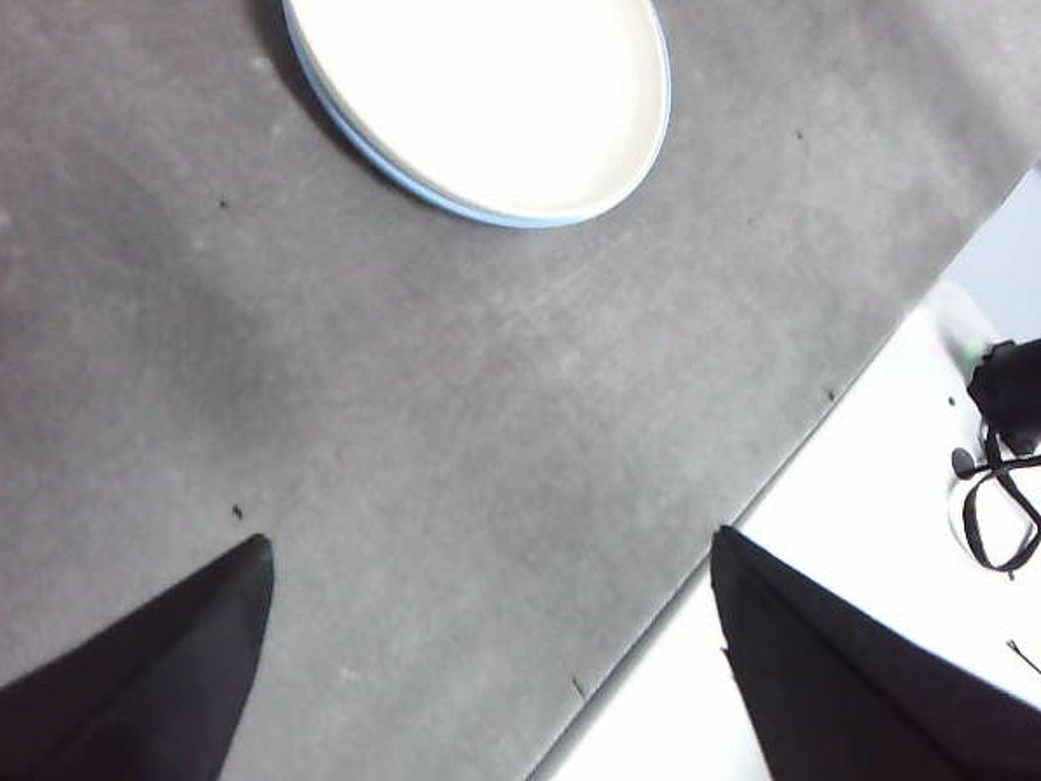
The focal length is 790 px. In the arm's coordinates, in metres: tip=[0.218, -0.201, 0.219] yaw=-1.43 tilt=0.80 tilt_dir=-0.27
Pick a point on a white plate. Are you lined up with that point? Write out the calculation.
White plate: at (474, 67)
Going straight down, the gripper lands at: (297, 616)
Gap right in the image ≈ 0.061 m
Gap up in the image ≈ 0.258 m
Image right, in the arm's axes = (cos(yaw), sin(yaw)) = (cos(-1.43), sin(-1.43)) = (0.140, -0.990)
Image up, in the arm's axes = (-sin(yaw), cos(yaw)) = (0.990, 0.140)
Move = gap right * image right + gap up * image up = 0.061 * (0.140, -0.990) + 0.258 * (0.990, 0.140) = (0.264, -0.024) m
Goal = tip + move = (0.218, -0.201) + (0.264, -0.024) = (0.482, -0.225) m
Length of the move = sqrt(0.264^2 + (-0.024)^2) = 0.265 m
Lined up (within 0.02 m)? 0.265 >= 0.02, so no
